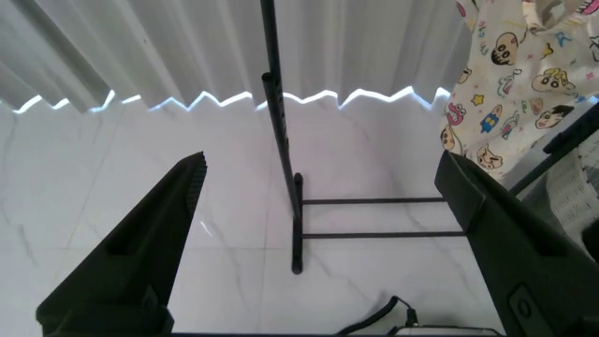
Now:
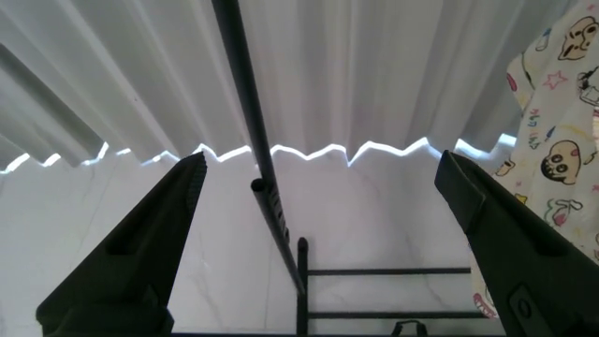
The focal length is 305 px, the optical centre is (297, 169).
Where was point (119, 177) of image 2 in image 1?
[126, 121]
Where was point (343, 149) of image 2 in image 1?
[335, 95]
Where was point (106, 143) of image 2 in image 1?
[112, 91]
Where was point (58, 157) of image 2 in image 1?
[67, 102]
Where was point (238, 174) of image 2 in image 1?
[238, 118]
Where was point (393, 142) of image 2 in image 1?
[381, 90]
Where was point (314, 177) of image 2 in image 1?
[309, 121]
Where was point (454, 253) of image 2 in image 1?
[432, 185]
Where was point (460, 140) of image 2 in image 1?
[439, 88]
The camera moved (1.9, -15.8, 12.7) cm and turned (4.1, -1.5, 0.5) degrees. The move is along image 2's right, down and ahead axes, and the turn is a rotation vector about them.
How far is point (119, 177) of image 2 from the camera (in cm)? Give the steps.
Match in image 1: (126, 121)
Lens distortion: small
Corrected for the turn = (126, 121) rotated by (-4.1, 1.5, -0.5) degrees = (137, 145)
Disparity in y = 145 - 177 = -32 px
Pixels from centre = 145 - 169 = -24 px
Depth = (focal length · move down - pixels from centre · move ahead) / disparity = (305 · (-15.8) - (-24) · 12.7) / (-32) = (-4819 - (-304.8)) / (-32) = -4514.2 / (-32) = 141.1 cm
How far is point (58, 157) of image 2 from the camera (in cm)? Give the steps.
Match in image 1: (67, 102)
Lens distortion: small
Corrected for the turn = (67, 102) rotated by (-4.1, 1.5, -0.5) degrees = (82, 128)
Disparity in y = 128 - 157 = -29 px
Pixels from centre = 128 - 169 = -41 px
Depth = (focal length · move down - pixels from centre · move ahead) / disparity = (305 · (-15.8) - (-41) · 12.7) / (-29) = (-4819 - (-520.7)) / (-29) = -4298.3 / (-29) = 148.2 cm
